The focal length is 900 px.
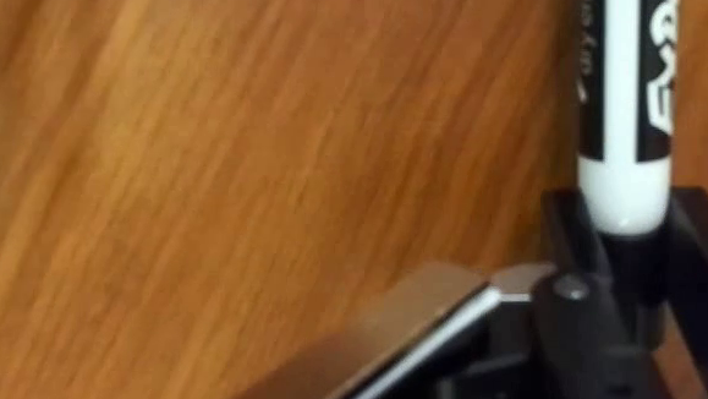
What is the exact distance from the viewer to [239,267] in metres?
0.179

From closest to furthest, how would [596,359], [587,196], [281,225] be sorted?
[596,359]
[587,196]
[281,225]

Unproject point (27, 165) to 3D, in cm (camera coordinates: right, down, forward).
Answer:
(-5.7, -0.6, 17.0)

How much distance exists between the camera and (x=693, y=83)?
0.576ft

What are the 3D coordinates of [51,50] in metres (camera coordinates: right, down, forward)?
(-0.052, -0.026, 0.164)

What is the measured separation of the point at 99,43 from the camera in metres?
0.164

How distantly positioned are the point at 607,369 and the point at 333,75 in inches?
3.41

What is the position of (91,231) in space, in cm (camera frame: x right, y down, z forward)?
(-4.8, 0.6, 17.5)

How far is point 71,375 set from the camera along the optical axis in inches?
7.23

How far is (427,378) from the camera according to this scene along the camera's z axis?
0.117m

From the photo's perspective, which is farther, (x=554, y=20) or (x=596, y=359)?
(x=554, y=20)

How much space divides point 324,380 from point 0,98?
0.088 meters

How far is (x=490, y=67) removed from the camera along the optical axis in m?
0.171

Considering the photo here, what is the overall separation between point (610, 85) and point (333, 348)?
6.5cm

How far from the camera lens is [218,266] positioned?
179mm

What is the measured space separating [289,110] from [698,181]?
0.087m

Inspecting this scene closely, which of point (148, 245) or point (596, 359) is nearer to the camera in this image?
point (596, 359)

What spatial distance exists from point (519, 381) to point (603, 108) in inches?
1.99

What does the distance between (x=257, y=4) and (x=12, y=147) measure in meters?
0.050

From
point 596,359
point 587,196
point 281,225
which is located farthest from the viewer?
point 281,225

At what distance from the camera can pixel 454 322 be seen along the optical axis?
0.121 metres

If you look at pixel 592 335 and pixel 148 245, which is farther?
pixel 148 245

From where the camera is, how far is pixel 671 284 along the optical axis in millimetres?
157
